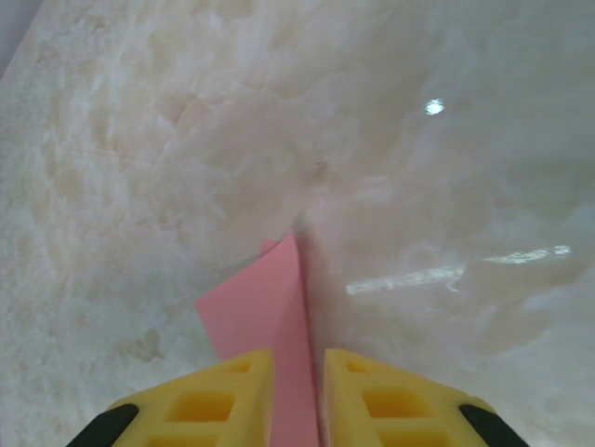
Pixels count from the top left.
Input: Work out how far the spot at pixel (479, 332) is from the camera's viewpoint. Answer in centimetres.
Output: About 15.2 cm.
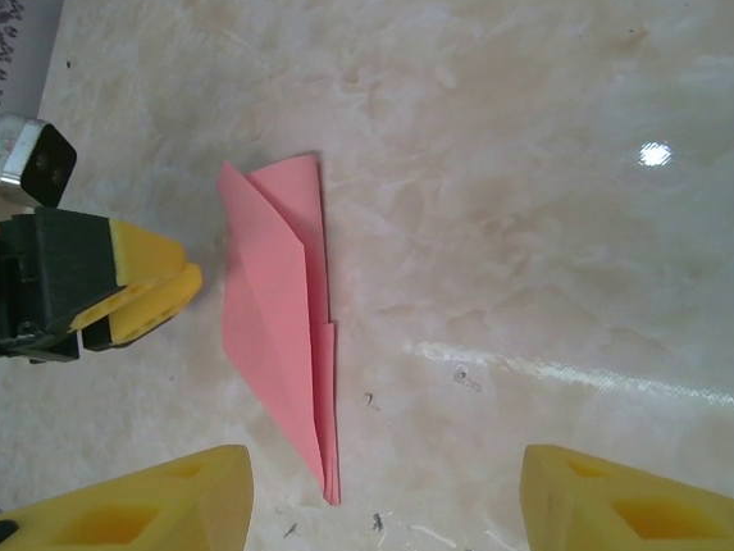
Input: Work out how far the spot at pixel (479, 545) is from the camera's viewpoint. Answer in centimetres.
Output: About 19.8 cm.
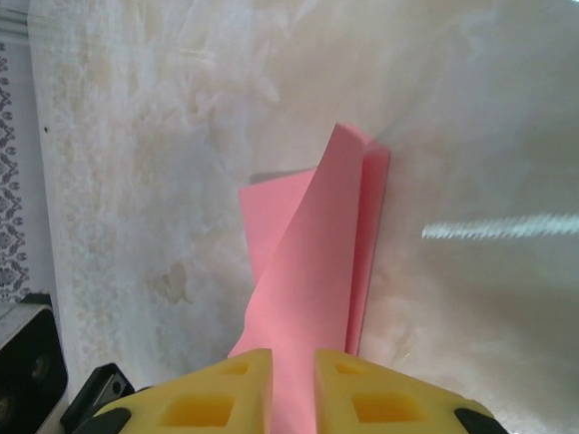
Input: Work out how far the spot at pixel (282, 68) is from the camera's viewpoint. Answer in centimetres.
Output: About 15.0 cm.
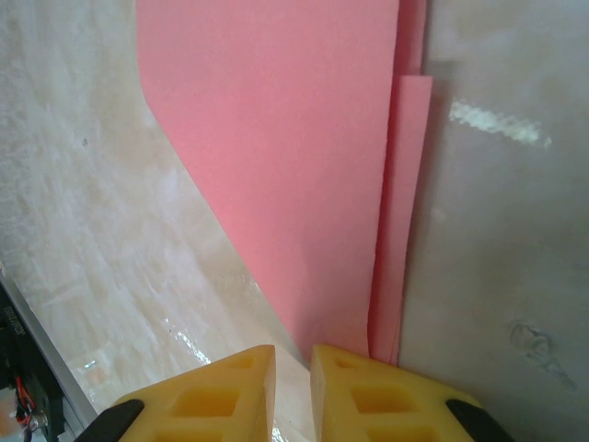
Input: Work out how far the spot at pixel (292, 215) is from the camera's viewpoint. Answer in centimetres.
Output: About 8.5 cm.
